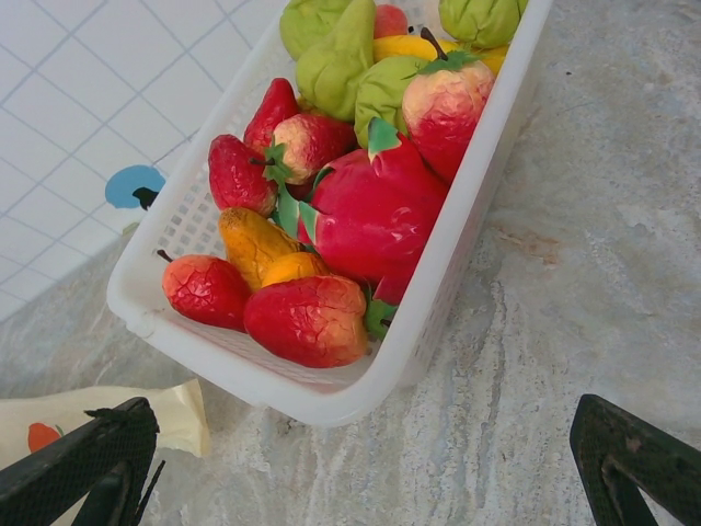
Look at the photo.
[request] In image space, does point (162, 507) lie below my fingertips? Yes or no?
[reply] yes
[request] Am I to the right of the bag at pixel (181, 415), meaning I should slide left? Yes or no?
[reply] yes
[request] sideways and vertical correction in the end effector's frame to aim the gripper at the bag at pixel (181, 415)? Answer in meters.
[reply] left 0.127 and down 0.157
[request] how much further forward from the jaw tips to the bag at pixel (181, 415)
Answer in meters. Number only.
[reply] 0.153
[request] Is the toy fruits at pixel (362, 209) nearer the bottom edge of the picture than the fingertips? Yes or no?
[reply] no
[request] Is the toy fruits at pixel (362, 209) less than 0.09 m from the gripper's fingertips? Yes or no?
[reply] no
